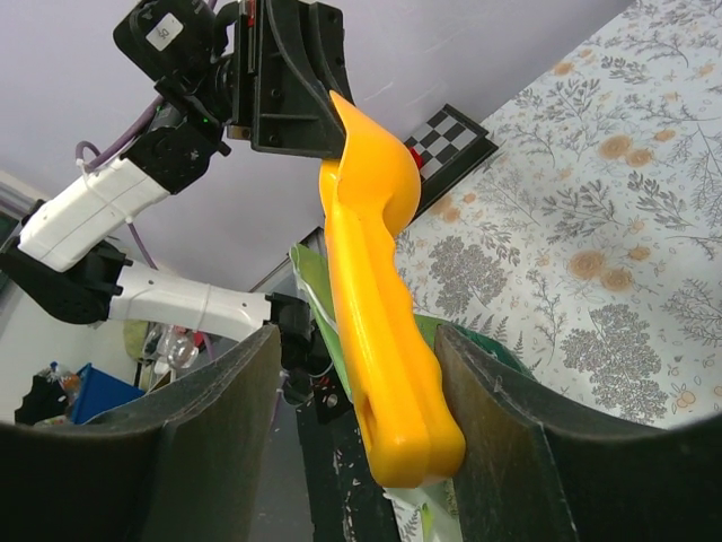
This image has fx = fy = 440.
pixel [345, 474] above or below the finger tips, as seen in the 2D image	below
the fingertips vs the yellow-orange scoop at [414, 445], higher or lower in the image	higher
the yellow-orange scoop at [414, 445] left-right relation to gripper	right
